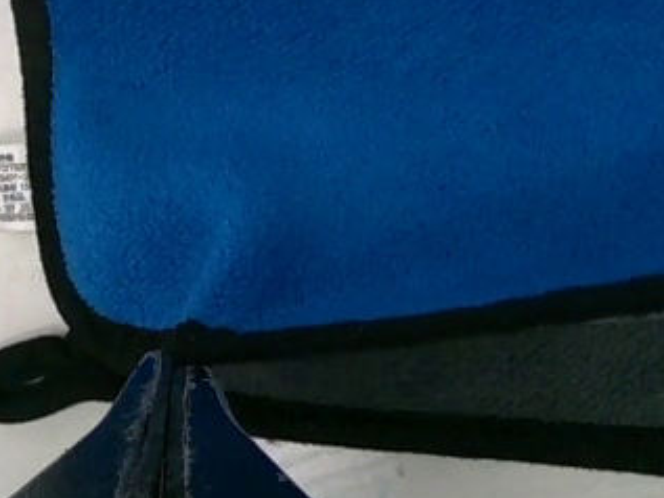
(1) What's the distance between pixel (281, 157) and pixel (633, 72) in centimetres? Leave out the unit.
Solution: 6.6
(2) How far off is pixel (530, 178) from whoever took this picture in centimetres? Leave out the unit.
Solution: 15.9
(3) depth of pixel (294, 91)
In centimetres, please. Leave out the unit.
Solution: 16.2
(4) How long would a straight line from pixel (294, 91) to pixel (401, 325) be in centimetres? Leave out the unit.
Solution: 5.2
